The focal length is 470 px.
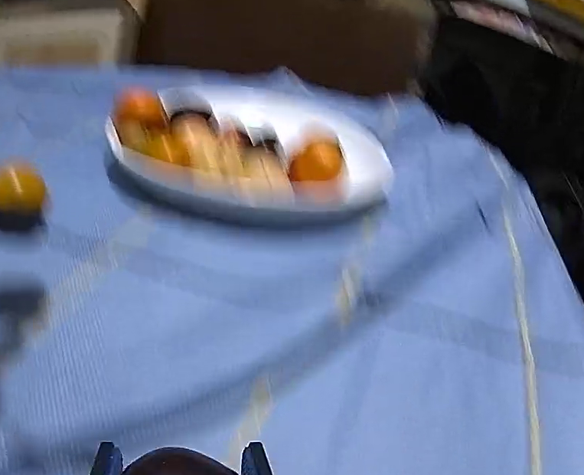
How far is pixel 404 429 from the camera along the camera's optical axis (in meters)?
0.220

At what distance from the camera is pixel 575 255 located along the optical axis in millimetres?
1287

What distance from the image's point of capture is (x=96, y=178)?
0.387 meters

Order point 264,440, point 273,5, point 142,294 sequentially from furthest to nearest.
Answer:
1. point 273,5
2. point 142,294
3. point 264,440

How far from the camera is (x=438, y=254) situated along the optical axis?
0.358 metres

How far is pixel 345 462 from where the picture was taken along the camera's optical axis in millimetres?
198

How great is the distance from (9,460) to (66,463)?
27mm

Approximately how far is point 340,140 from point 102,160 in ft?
0.789

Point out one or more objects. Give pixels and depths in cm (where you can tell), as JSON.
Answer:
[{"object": "bowl", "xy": [363, 175]}, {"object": "orange", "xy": [14, 185], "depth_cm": 20.2}]

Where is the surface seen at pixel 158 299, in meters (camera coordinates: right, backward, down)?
(-0.078, -0.268, 0.036)

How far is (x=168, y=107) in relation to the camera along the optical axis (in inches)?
16.33

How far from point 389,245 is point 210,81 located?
1.549ft

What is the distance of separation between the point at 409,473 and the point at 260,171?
220 mm

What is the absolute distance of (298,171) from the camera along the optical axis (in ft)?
1.248

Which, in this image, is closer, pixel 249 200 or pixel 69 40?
pixel 249 200

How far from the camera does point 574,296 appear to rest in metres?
0.349

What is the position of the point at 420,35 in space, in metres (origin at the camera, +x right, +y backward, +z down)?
(0.395, -1.258, -0.594)

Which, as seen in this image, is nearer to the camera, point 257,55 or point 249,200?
point 249,200
